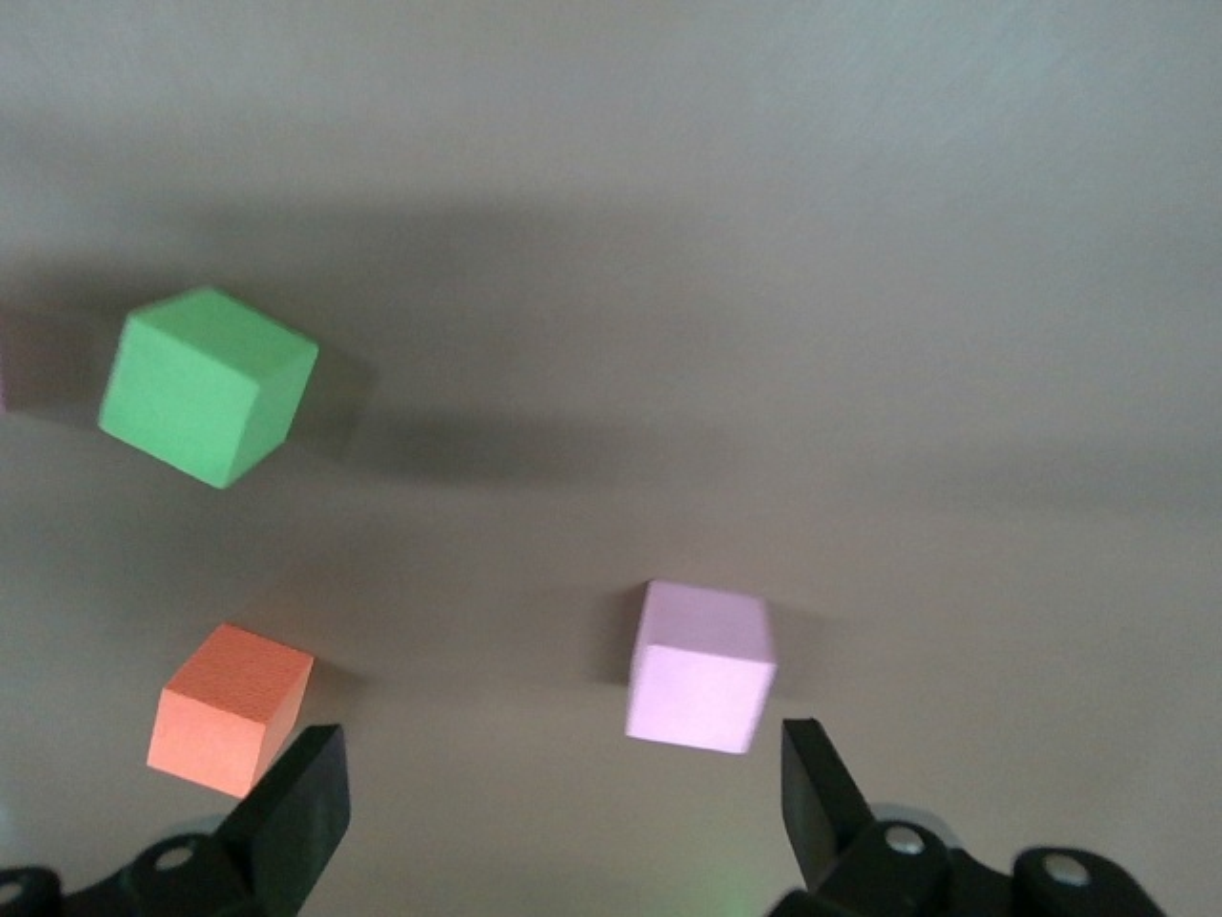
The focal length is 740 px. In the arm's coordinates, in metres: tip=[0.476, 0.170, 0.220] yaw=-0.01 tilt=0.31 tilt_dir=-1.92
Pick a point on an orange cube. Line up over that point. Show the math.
Orange cube: pixel (228, 705)
Where the gripper would land: (635, 405)
Error right in the image: about -0.224 m
Error up in the image: about -0.164 m
Image right, in the arm's axes = (cos(yaw), sin(yaw)) = (cos(-0.01), sin(-0.01)) = (1.000, -0.010)
Image up, in the arm's axes = (-sin(yaw), cos(yaw)) = (0.010, 1.000)
Move = error right * image right + error up * image up = -0.224 * (1.000, -0.010) + (-0.164) * (0.010, 1.000) = (-0.226, -0.162) m
New position = tip + move = (0.476, 0.170) + (-0.226, -0.162) = (0.250, 0.008) m
Distance to move = sqrt((-0.226)^2 + (-0.162)^2) = 0.278 m
Already lined up (within 0.02 m)? 0.278 >= 0.02, so no
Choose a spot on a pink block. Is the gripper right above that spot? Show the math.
Pink block: pixel (699, 665)
Where the gripper would land: (635, 405)
Error right in the image: about 0.035 m
Error up in the image: about -0.118 m
Image right, in the arm's axes = (cos(yaw), sin(yaw)) = (cos(-0.01), sin(-0.01)) = (1.000, -0.010)
Image up, in the arm's axes = (-sin(yaw), cos(yaw)) = (0.010, 1.000)
Move = error right * image right + error up * image up = 0.035 * (1.000, -0.010) + (-0.118) * (0.010, 1.000) = (0.034, -0.118) m
New position = tip + move = (0.476, 0.170) + (0.034, -0.118) = (0.510, 0.052) m
Distance to move = sqrt(0.034^2 + (-0.118)^2) = 0.123 m
Lined up (within 0.02 m)? 0.123 >= 0.02, so no
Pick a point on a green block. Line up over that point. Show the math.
Green block: pixel (207, 384)
Where the gripper would land: (635, 405)
Error right in the image: about -0.185 m
Error up in the image: about 0.025 m
Image right, in the arm's axes = (cos(yaw), sin(yaw)) = (cos(-0.01), sin(-0.01)) = (1.000, -0.010)
Image up, in the arm's axes = (-sin(yaw), cos(yaw)) = (0.010, 1.000)
Move = error right * image right + error up * image up = -0.185 * (1.000, -0.010) + 0.025 * (0.010, 1.000) = (-0.185, 0.027) m
New position = tip + move = (0.476, 0.170) + (-0.185, 0.027) = (0.291, 0.197) m
Distance to move = sqrt((-0.185)^2 + 0.027^2) = 0.187 m
Already lined up (within 0.02 m)? 0.187 >= 0.02, so no
